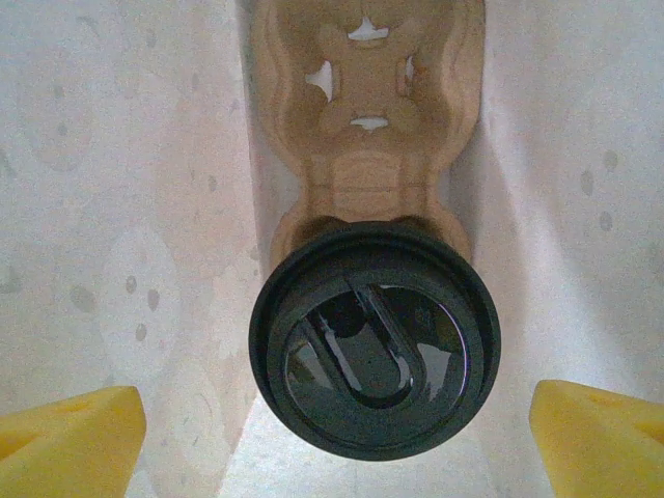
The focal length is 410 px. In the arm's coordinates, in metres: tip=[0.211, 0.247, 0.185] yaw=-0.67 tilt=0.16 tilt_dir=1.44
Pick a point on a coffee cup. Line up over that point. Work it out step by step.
Coffee cup: pixel (374, 337)
Going straight down, the gripper lands at: (346, 325)
Error right in the image ≈ 0.008 m
Error up in the image ≈ -0.004 m
Image right, in the arm's axes = (cos(yaw), sin(yaw)) = (cos(-0.67), sin(-0.67)) = (0.784, -0.621)
Image up, in the arm's axes = (-sin(yaw), cos(yaw)) = (0.621, 0.784)
Move = error right × image right + error up × image up = 0.008 × (0.784, -0.621) + (-0.004) × (0.621, 0.784) = (0.004, -0.008) m
Target = tip + move = (0.211, 0.247) + (0.004, -0.008) = (0.215, 0.239) m
Distance to move = √(0.004² + (-0.008)²) = 0.009 m
Lined up before the move (within 0.02 m)? 0.009 < 0.02, so yes
